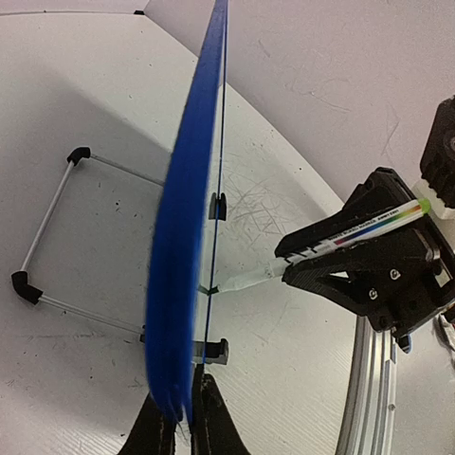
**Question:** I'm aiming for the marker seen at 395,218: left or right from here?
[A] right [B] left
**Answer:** [A] right

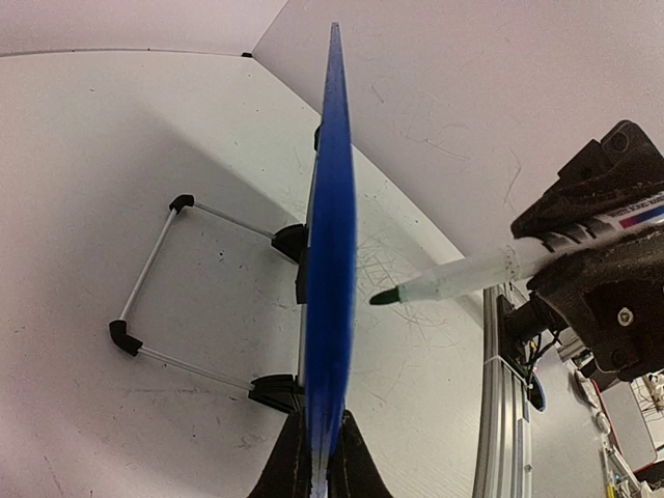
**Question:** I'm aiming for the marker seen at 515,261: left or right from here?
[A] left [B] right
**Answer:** [B] right

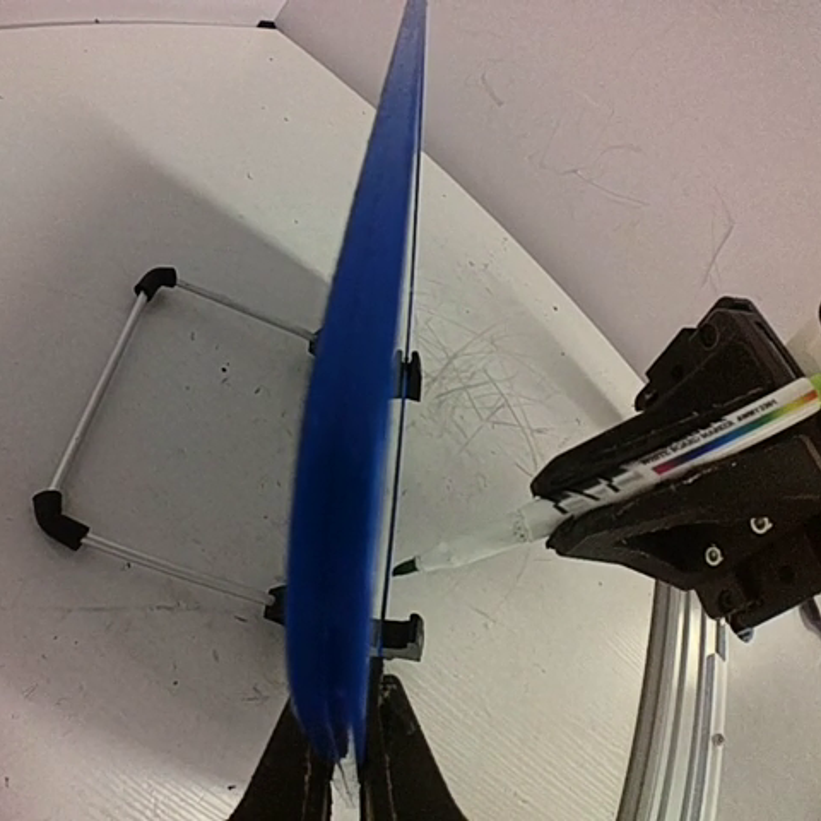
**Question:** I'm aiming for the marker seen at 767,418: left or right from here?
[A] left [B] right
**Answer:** [B] right

